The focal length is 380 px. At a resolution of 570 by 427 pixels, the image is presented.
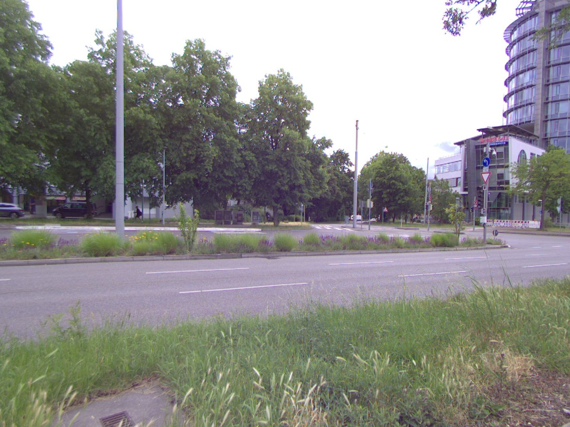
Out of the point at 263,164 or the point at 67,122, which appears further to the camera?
the point at 263,164

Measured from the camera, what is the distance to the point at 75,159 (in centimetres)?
2961

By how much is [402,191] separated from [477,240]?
38.6 metres

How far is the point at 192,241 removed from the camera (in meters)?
15.8

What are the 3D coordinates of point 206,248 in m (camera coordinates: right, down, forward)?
(-2.99, 1.27, 14.22)

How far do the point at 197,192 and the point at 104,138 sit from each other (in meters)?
9.00

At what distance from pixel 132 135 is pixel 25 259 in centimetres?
2017

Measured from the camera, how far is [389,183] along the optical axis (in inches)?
2473

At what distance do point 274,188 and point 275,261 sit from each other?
22499 mm

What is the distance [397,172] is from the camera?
62.0 m

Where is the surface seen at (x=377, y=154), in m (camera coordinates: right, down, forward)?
(16.91, -10.43, 69.54)

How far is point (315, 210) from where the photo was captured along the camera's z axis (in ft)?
248

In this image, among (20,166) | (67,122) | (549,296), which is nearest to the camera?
(549,296)

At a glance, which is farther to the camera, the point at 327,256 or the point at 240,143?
the point at 240,143

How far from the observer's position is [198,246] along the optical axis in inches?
562

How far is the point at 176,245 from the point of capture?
14.2 m

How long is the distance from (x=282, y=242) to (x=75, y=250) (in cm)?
782

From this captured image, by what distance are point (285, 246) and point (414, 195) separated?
161 feet

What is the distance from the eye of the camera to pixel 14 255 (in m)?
11.5

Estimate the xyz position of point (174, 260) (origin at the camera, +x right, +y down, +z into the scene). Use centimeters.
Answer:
(-362, 149, 1232)

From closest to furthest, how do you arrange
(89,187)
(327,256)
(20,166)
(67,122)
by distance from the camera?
(327,256)
(20,166)
(67,122)
(89,187)

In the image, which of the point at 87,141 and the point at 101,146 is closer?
the point at 87,141

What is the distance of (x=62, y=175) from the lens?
1374 inches
